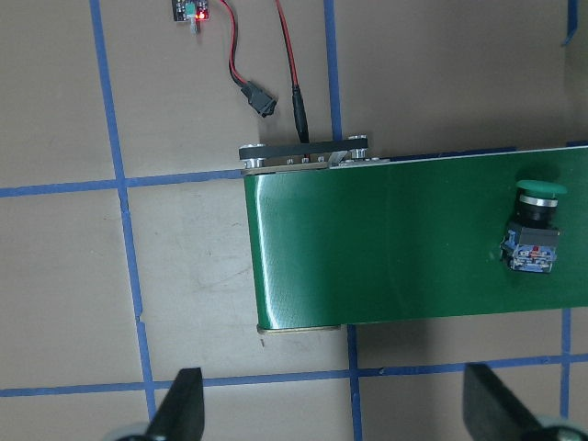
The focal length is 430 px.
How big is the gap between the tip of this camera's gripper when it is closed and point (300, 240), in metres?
0.24

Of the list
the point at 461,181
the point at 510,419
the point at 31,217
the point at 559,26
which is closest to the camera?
the point at 510,419

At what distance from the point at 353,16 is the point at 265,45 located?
93mm

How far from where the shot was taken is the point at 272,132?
450 mm

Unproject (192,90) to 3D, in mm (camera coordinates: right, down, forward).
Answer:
(-109, -138, 446)

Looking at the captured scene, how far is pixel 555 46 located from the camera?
43.0cm

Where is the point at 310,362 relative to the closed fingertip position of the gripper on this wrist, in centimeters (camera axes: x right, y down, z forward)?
(0.3, 10.3, 32.7)

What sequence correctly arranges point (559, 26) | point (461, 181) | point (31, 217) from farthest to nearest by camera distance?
point (31, 217), point (559, 26), point (461, 181)

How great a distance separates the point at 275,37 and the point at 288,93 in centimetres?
5.7

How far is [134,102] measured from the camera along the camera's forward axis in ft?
1.48

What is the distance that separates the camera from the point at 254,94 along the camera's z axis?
43.2 centimetres

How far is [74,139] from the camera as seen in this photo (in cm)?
45.7

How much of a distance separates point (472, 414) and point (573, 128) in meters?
0.41

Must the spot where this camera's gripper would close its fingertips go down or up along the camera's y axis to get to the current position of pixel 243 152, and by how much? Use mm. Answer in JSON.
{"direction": "up", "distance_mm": 120}

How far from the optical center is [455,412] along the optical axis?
1.612 ft

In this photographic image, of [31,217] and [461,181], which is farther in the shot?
[31,217]

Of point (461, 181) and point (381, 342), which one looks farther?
point (381, 342)

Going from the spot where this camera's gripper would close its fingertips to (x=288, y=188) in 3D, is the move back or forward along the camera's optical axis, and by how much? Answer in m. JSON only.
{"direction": "forward", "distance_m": 0.227}

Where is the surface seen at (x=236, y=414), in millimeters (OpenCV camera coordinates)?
(-70, 226, 499)

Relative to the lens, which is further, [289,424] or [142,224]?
[289,424]

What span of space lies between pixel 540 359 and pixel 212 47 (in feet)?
1.62

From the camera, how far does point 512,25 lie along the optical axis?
0.43 metres

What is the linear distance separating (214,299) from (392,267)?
205 mm

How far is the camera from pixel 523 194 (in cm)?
38.3

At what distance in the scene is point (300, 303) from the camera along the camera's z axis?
1.320 ft

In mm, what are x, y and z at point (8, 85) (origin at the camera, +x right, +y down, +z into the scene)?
(-306, -145, 450)

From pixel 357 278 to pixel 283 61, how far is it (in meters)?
0.23
